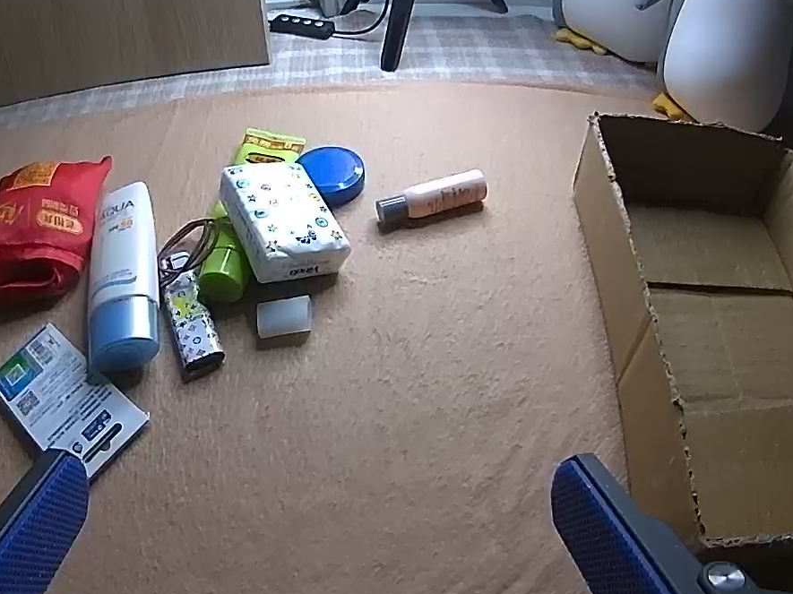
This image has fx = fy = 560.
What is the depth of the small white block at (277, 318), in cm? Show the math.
Actual span ~ 3.0 cm
Endpoints: (257, 321), (311, 314)
Span in the image = sqrt((311 - 257)**2 + (321 - 314)**2) = 54 px
Distance = focal length * actual span / span in the image = 560 * 3.0 / 54 = 31.1 cm
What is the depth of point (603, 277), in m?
0.284
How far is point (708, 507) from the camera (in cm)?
20.6
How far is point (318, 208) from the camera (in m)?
0.318
